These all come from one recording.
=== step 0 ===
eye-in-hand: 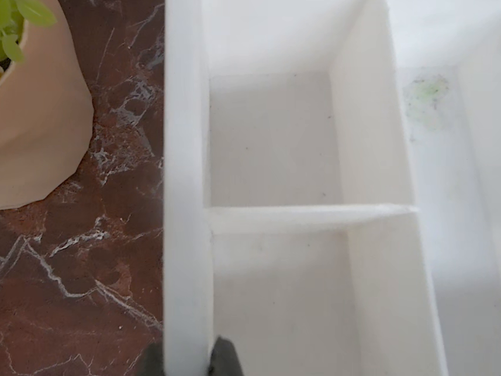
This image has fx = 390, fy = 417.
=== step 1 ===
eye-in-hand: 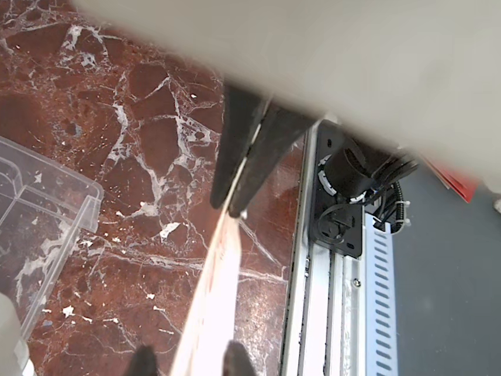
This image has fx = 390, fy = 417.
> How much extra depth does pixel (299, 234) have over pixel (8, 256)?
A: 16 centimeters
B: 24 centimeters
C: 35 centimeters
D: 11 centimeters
A
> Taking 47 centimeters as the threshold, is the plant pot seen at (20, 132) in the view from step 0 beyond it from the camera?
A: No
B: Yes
A
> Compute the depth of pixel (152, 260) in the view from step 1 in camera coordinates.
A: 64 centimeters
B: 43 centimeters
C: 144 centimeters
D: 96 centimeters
B
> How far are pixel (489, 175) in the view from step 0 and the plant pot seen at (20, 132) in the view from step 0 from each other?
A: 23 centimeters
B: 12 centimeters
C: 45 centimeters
A
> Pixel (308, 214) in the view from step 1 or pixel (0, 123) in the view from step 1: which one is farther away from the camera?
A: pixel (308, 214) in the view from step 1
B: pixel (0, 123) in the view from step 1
A
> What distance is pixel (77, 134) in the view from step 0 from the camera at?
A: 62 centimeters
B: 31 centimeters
B
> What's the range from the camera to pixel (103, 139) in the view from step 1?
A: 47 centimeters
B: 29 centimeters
A
